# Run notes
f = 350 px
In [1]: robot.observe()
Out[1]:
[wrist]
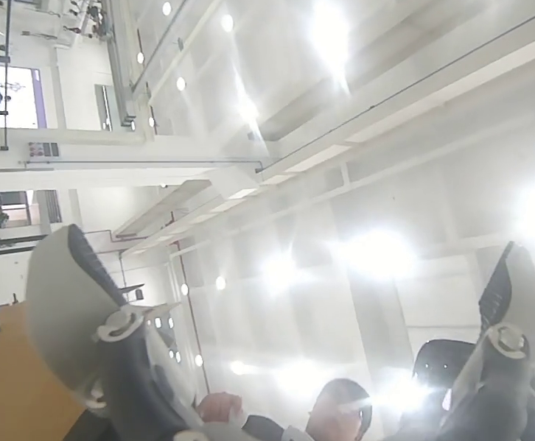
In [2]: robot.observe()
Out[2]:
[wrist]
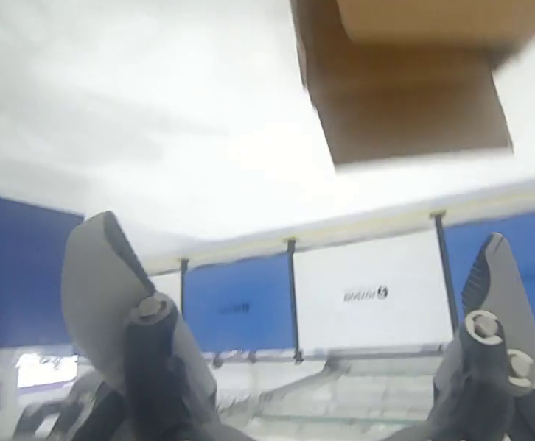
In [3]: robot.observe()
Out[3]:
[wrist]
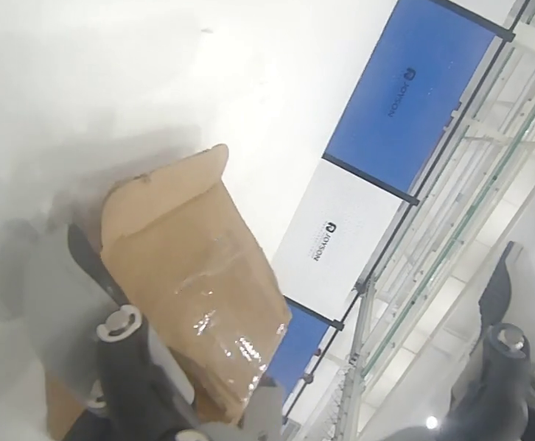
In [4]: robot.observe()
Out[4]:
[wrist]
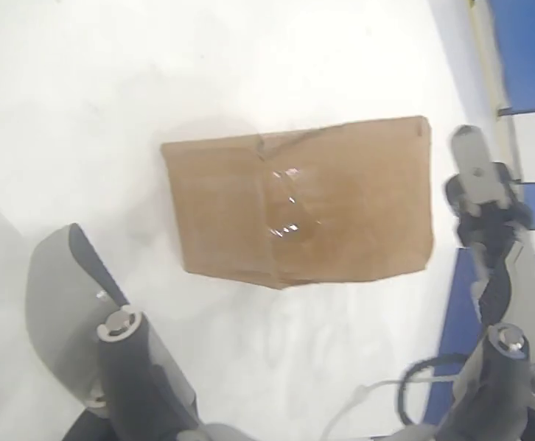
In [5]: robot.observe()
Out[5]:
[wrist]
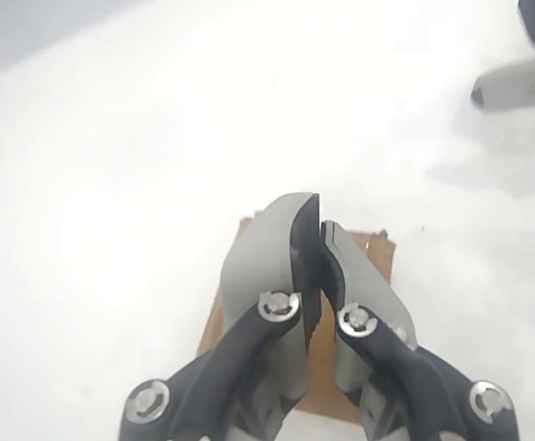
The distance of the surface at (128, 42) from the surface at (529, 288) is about 0.43 meters.
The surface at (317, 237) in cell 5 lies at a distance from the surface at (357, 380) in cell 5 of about 0.05 meters.
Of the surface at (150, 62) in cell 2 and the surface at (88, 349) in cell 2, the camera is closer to the surface at (88, 349) in cell 2.
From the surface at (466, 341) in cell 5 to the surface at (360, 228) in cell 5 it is 0.10 meters.
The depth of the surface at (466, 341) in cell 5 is 0.20 meters.
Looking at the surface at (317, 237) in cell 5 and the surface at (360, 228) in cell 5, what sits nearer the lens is the surface at (317, 237) in cell 5.
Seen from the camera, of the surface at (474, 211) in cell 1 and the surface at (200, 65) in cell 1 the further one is the surface at (200, 65) in cell 1.
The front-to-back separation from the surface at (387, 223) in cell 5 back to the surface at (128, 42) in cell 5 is 0.14 meters.
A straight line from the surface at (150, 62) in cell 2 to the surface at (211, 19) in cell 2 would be 0.06 meters long.
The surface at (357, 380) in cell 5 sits 0.09 meters from the camera.
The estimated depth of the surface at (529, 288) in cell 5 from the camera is 0.21 meters.
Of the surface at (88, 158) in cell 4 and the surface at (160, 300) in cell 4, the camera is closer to the surface at (88, 158) in cell 4.
